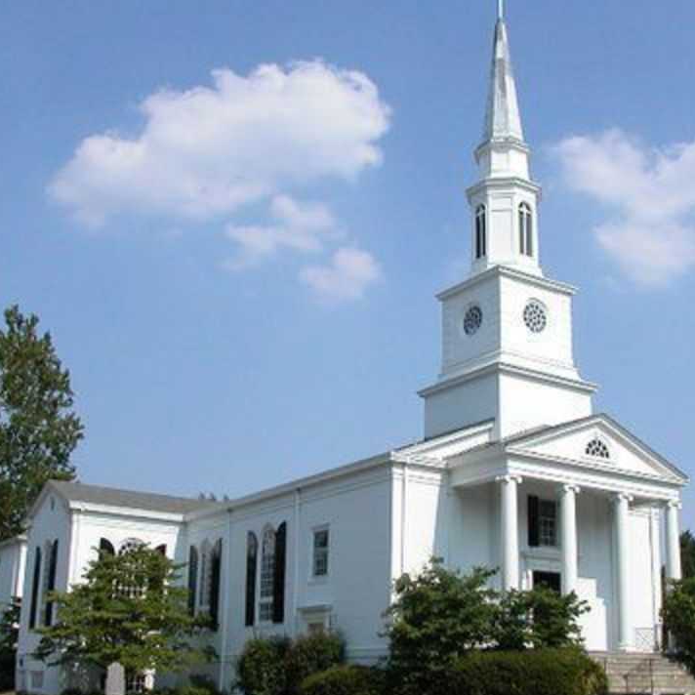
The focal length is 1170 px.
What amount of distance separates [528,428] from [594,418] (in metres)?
3.13

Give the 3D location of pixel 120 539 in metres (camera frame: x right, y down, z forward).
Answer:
(-9.30, 7.86, 47.68)

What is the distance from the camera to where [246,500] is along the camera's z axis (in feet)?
147

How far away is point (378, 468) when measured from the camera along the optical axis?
37.9 m

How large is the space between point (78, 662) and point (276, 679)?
874cm

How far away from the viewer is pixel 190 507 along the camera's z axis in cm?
5157

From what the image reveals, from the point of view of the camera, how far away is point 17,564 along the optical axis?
57611 millimetres

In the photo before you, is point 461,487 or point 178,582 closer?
point 461,487

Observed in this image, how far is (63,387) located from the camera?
7063 cm

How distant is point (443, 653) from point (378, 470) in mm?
6910

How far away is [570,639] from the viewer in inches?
1328

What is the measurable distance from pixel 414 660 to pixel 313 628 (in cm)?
693

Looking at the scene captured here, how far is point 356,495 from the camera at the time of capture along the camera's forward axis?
1527 inches

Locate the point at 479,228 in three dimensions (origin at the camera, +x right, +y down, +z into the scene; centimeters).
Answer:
(508, -456, 4480)

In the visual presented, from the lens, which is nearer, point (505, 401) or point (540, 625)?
point (540, 625)

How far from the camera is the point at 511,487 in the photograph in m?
36.4

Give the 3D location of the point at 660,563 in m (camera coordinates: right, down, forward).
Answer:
(11.58, 8.00, 43.25)

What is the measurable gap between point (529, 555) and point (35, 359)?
130 feet

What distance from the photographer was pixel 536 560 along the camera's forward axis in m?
39.2

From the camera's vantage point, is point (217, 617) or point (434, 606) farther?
point (217, 617)

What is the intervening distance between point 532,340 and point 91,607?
18.4 m
